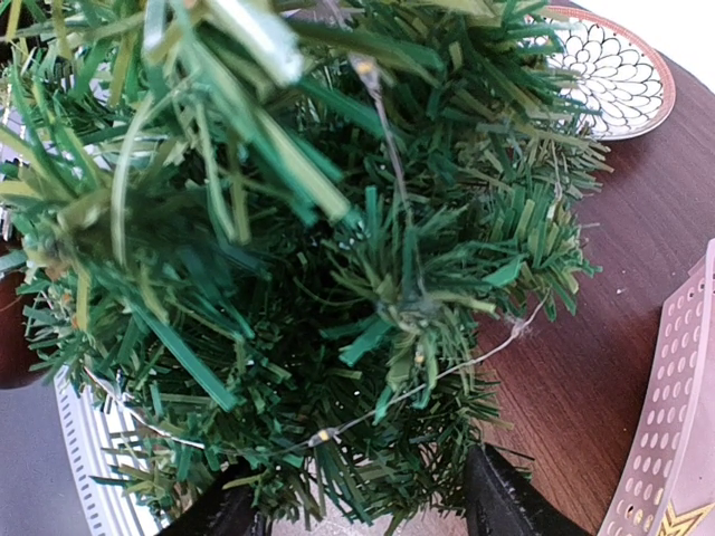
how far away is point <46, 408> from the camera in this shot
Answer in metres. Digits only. 0.337
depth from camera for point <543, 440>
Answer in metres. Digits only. 0.212
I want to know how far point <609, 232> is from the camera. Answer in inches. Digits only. 9.9
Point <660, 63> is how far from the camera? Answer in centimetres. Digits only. 25.6
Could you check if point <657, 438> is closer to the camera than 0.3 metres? yes
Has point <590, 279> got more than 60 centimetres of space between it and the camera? no
